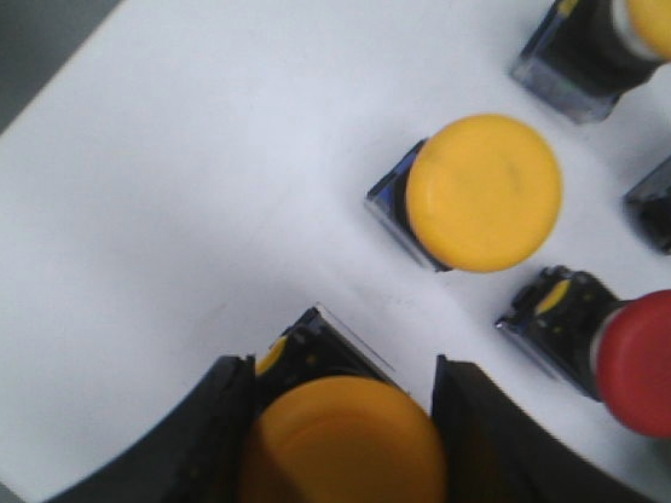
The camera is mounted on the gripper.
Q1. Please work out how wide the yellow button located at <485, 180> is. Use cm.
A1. around 3.8 centimeters

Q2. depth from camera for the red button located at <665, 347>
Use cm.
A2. around 14.9 centimeters

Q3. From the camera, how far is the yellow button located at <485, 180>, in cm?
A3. around 14.4 centimeters

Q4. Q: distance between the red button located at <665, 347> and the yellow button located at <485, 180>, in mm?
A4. around 62 millimeters

